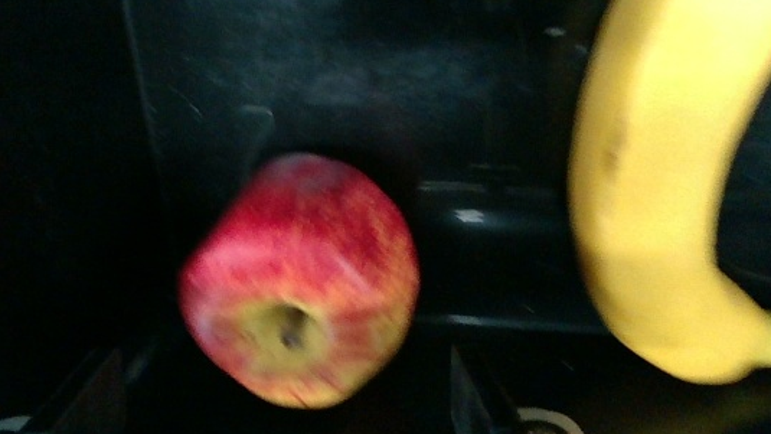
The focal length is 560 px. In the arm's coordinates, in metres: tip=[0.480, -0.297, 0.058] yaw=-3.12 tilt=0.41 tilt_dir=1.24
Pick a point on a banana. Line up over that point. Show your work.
Banana: pixel (685, 58)
Where the gripper would land: (290, 358)
Error right in the picture ~ 0.098 m
Error up in the picture ~ 0.086 m
Picture right, in the arm's axes = (cos(yaw), sin(yaw)) = (cos(-3.12), sin(-3.12)) = (-1.000, -0.022)
Picture up, in the arm's axes = (-sin(yaw), cos(yaw)) = (0.022, -1.000)
Move = error right * picture right + error up * picture up = 0.098 * (-1.000, -0.022) + 0.086 * (0.022, -1.000) = (-0.096, -0.088) m
Target = tip + move = (0.480, -0.297) + (-0.096, -0.088) = (0.384, -0.385) m
Distance to move = sqrt((-0.096)**2 + (-0.088)**2) = 0.130 m
Already lined up (within 0.02 m)? 0.130 >= 0.02, so no
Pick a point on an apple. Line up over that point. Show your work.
Apple: pixel (297, 293)
Where the gripper would land: (290, 358)
Error right in the picture ~ 0.005 m
Error up in the picture ~ 0.028 m
Picture right, in the arm's axes = (cos(yaw), sin(yaw)) = (cos(-3.12), sin(-3.12)) = (-1.000, -0.022)
Picture up, in the arm's axes = (-sin(yaw), cos(yaw)) = (0.022, -1.000)
Move = error right * picture right + error up * picture up = 0.005 * (-1.000, -0.022) + 0.028 * (0.022, -1.000) = (-0.004, -0.028) m
Target = tip + move = (0.480, -0.297) + (-0.004, -0.028) = (0.476, -0.325) m
Distance to move = sqrt((-0.004)**2 + (-0.028)**2) = 0.028 m
Already lined up (within 0.02 m)? 0.028 >= 0.02, so no
